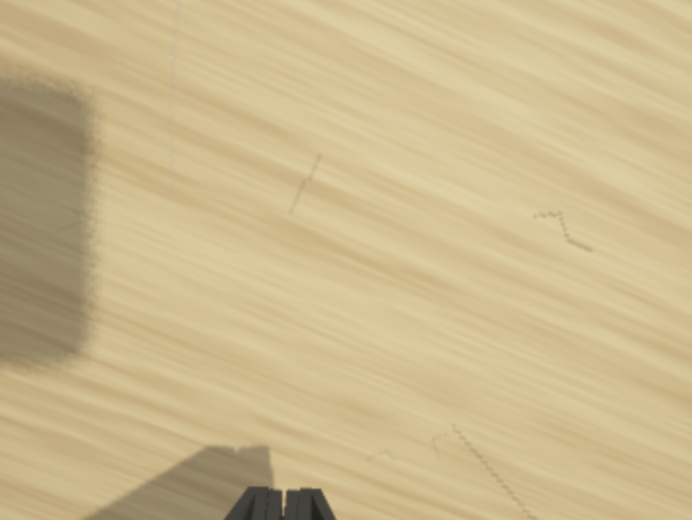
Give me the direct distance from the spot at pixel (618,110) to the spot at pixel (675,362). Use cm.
4.8 cm

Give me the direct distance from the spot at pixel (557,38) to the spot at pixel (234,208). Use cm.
6.2 cm

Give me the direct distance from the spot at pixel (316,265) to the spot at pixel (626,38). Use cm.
6.5 cm

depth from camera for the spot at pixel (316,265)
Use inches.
5.5 in

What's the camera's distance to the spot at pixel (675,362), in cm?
14.6 cm

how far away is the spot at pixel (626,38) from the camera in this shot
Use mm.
133 mm

